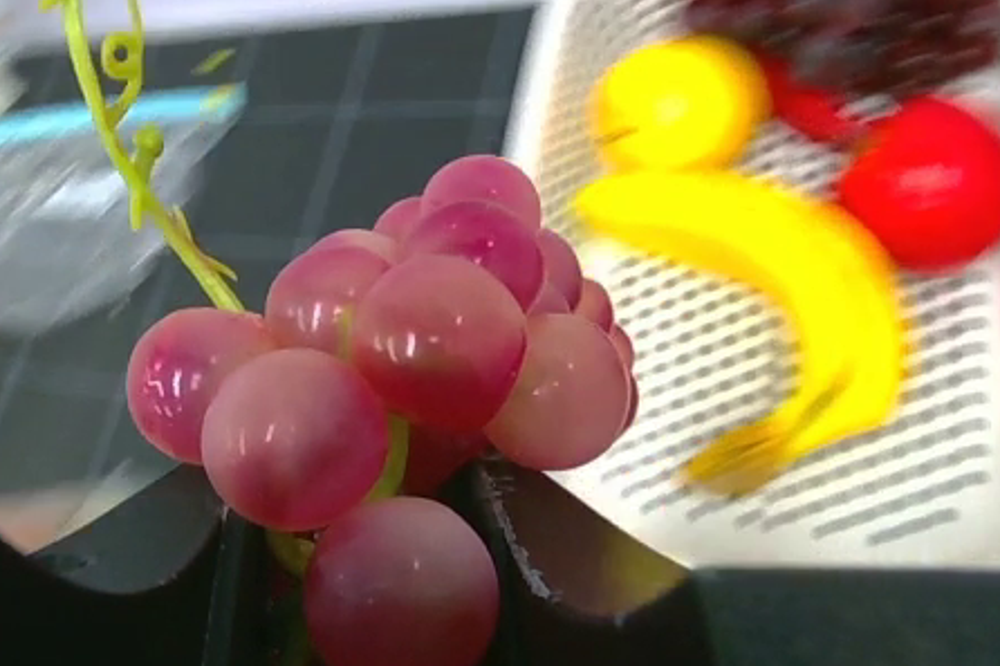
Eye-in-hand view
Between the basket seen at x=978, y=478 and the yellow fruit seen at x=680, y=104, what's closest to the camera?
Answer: the basket
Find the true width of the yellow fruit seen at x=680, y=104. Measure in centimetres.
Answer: 6.3 centimetres
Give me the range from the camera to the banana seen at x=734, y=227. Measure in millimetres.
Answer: 392 millimetres
